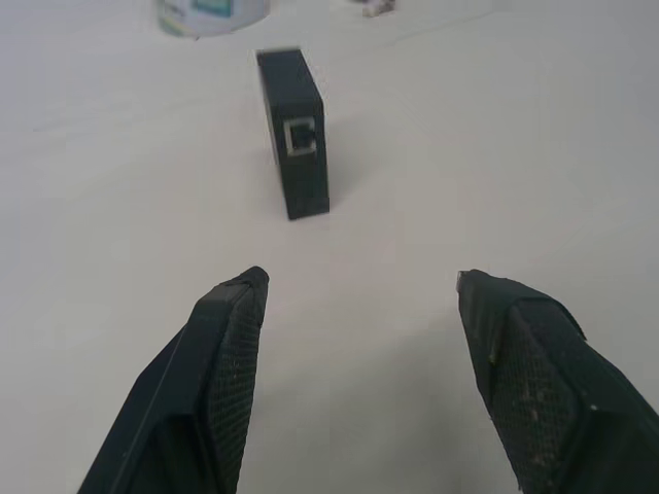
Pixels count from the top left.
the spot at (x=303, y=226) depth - 17.4 cm.
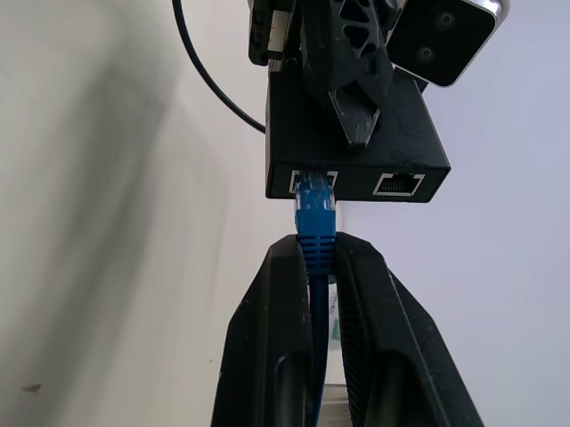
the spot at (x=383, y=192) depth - 11.8 cm.
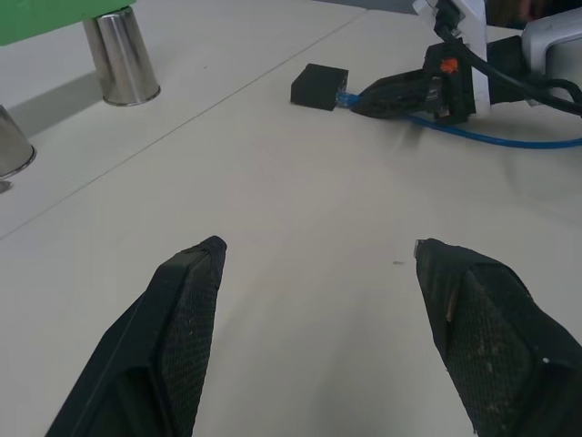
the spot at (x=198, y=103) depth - 36.6 cm.
